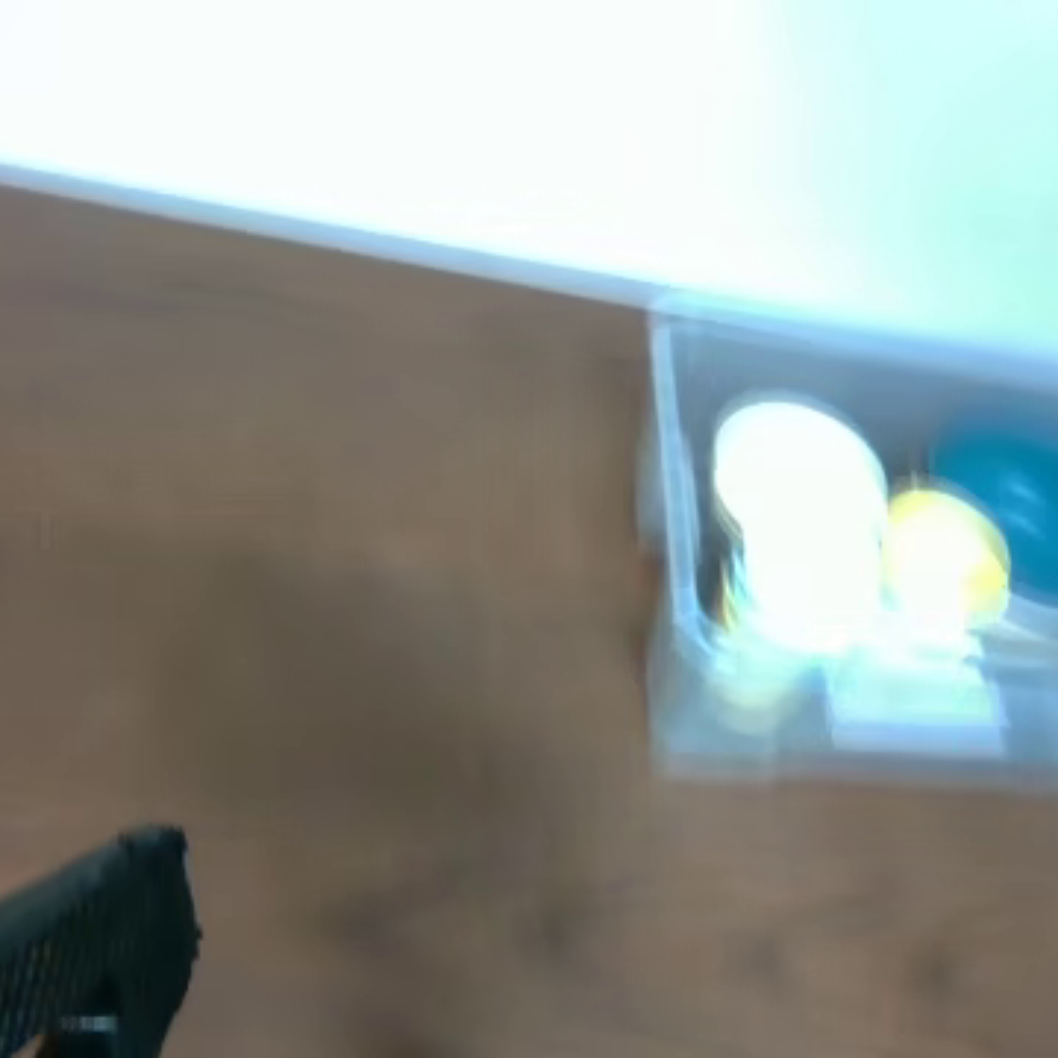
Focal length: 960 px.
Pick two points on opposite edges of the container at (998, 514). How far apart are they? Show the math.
Real size ≈ 29.3 cm
Endpoints: (980, 782), (1010, 354)
Apparent size = √((1010 - 980)² + (782 - 354)²) = 429 px
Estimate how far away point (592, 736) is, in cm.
56.1
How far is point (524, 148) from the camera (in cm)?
74.2
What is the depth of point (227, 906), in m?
0.457
